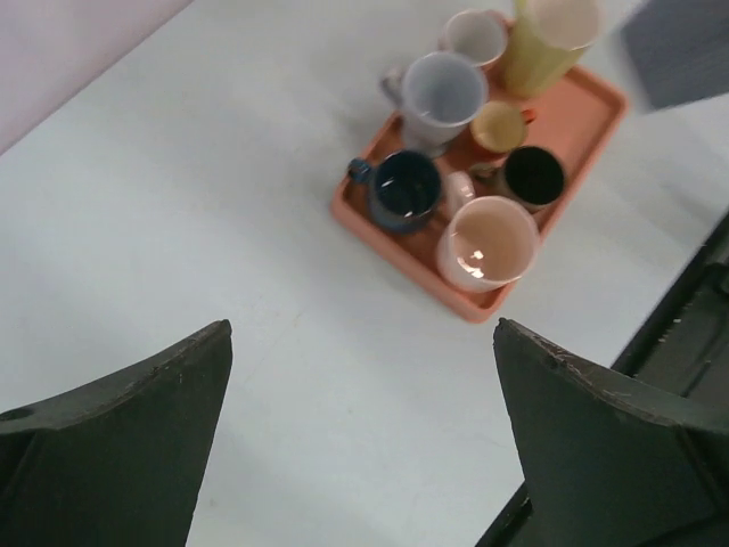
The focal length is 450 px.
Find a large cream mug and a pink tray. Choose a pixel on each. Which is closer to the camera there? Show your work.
Large cream mug: pixel (571, 19), depth ≈ 49.1 cm
Pink tray: pixel (583, 108), depth ≈ 56.8 cm
Comparison: 49.1 < 56.8
Closer: large cream mug
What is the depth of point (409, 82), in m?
0.46
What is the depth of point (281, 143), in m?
0.55
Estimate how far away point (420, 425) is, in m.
0.49
